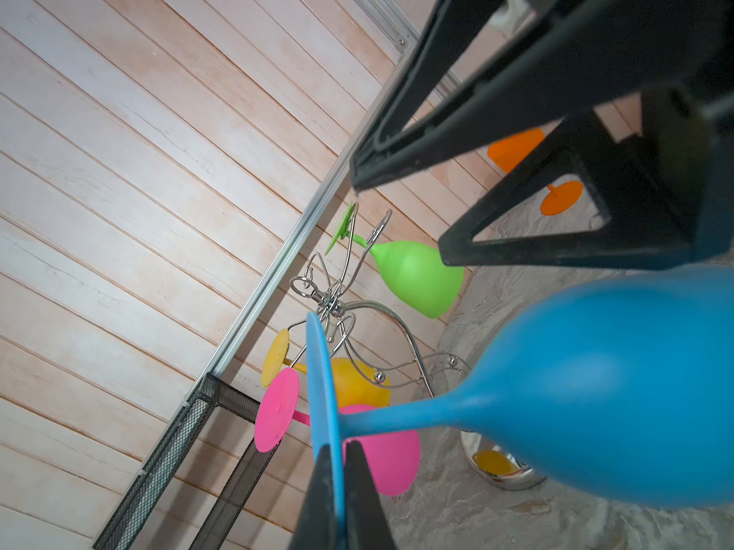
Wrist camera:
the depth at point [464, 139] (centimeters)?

7.8

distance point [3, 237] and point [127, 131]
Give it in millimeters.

238

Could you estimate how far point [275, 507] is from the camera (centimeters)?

55.2

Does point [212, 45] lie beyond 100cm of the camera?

no

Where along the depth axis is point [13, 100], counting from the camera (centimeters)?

43.6

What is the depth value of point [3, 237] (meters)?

0.420

